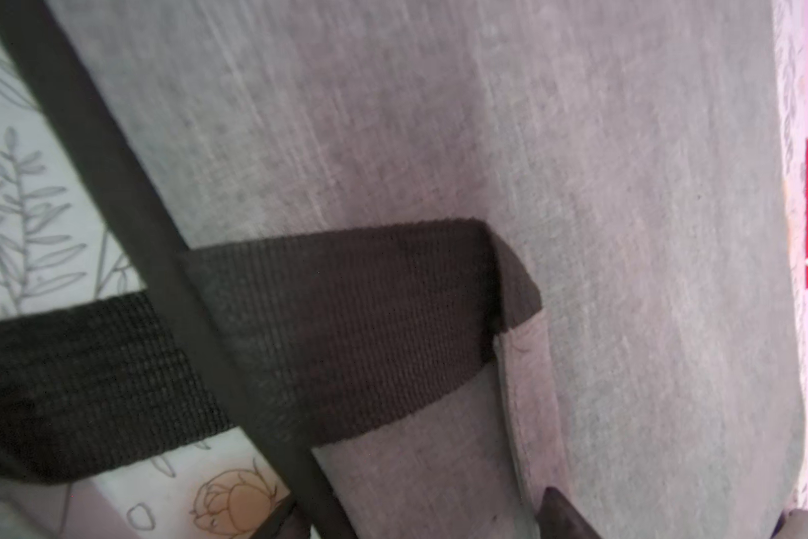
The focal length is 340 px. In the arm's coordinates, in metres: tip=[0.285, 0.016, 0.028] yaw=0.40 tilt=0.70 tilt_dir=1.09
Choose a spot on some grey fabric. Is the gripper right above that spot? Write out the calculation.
Grey fabric: at (578, 119)
Going straight down, the gripper lands at: (428, 498)
Gap right in the picture ≈ 0.053 m
Gap up in the picture ≈ 0.107 m
Picture right, in the arm's axes = (cos(yaw), sin(yaw)) = (cos(0.40), sin(0.40)) = (0.921, 0.389)
Picture up, in the arm's axes = (-sin(yaw), cos(yaw)) = (-0.389, 0.921)
Move = gap right · picture right + gap up · picture up = 0.053 · (0.921, 0.389) + 0.107 · (-0.389, 0.921) = (0.007, 0.119) m
New position = tip + move = (0.285, 0.016) + (0.007, 0.119) = (0.292, 0.135) m
Distance to move = √(0.007² + 0.119²) = 0.119 m
Lined up (within 0.02 m)? 0.119 ≥ 0.02, so no
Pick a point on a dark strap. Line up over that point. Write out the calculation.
Dark strap: at (82, 394)
Going straight down, the gripper lands at: (428, 498)
Gap right in the picture ≈ -0.075 m
Gap up in the picture ≈ 0.034 m
Picture right, in the arm's axes = (cos(yaw), sin(yaw)) = (cos(0.40), sin(0.40)) = (0.921, 0.389)
Picture up, in the arm's axes = (-sin(yaw), cos(yaw)) = (-0.389, 0.921)
Move = gap right · picture right + gap up · picture up = -0.075 · (0.921, 0.389) + 0.034 · (-0.389, 0.921) = (-0.082, 0.002) m
New position = tip + move = (0.285, 0.016) + (-0.082, 0.002) = (0.203, 0.018) m
Distance to move = √((-0.082)² + 0.002²) = 0.082 m
Lined up already (within 0.02 m)? 0.082 ≥ 0.02, so no
